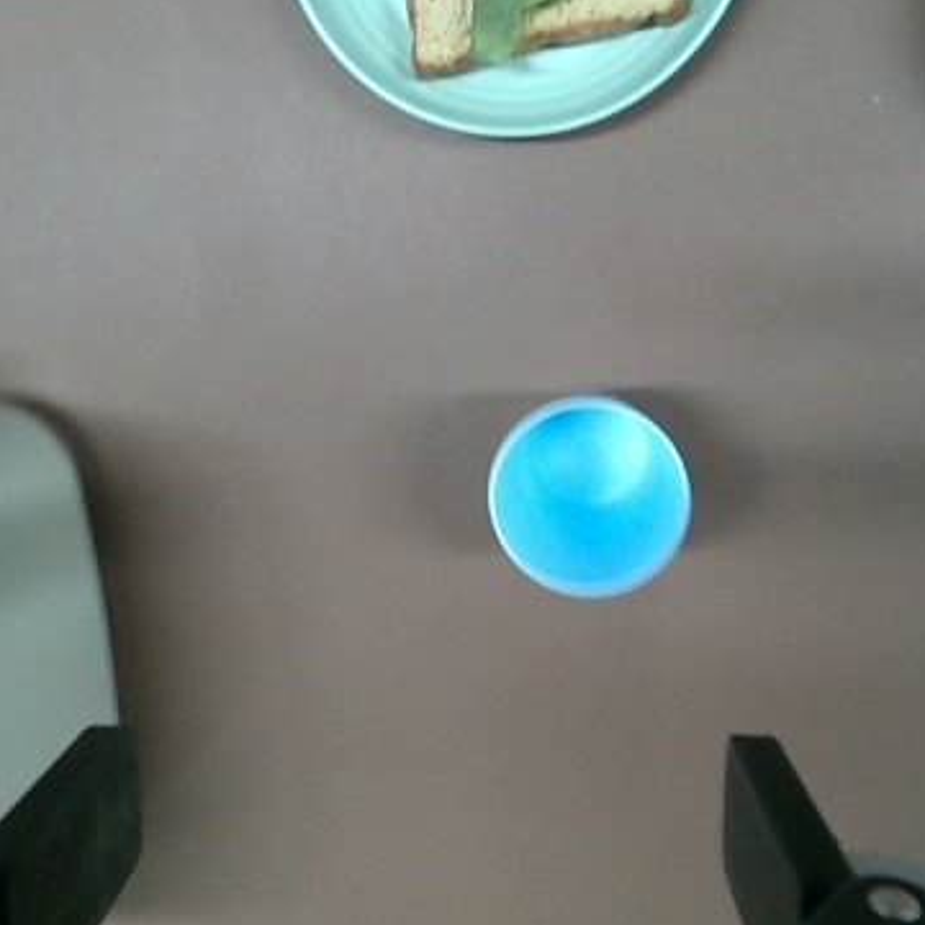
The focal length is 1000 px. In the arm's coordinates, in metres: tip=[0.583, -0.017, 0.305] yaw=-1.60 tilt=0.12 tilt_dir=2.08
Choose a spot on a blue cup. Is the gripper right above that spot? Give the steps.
Blue cup: pixel (587, 479)
Spot straight below the gripper: (538, 457)
Offset right in the image: about 0.021 m
Offset up in the image: about -0.012 m
Image right, in the arm's axes = (cos(yaw), sin(yaw)) = (cos(-1.60), sin(-1.60)) = (-0.029, -1.000)
Image up, in the arm's axes = (-sin(yaw), cos(yaw)) = (1.000, -0.029)
Move = offset right * image right + offset up * image up = 0.021 * (-0.029, -1.000) + (-0.012) * (1.000, -0.029) = (-0.013, -0.021) m
Goal = tip + move = (0.583, -0.017) + (-0.013, -0.021) = (0.570, -0.038) m
Length of the move = sqrt((-0.013)^2 + (-0.021)^2) = 0.025 m
Lined up (within 0.02 m)? 0.025 >= 0.02, so no
